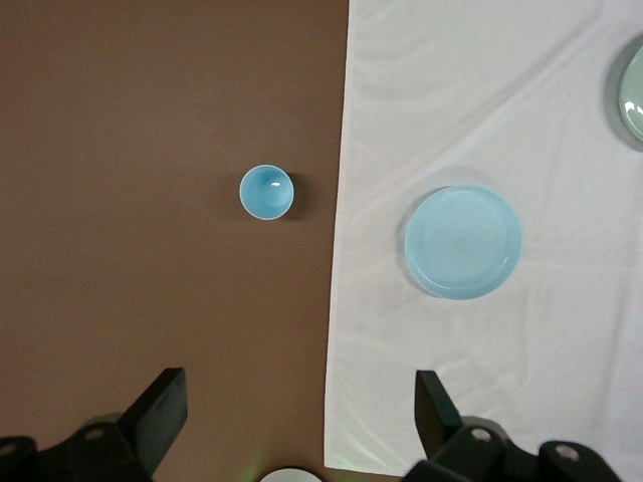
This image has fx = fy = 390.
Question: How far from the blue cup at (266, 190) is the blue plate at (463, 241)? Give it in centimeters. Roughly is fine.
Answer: 33 cm.

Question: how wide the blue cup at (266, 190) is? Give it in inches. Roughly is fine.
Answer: 3 in.

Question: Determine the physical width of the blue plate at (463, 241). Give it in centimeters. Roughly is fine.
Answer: 19 cm.

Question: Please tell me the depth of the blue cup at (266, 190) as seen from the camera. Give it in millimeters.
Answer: 625 mm.

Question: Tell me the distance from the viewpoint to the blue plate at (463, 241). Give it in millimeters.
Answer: 626 mm.

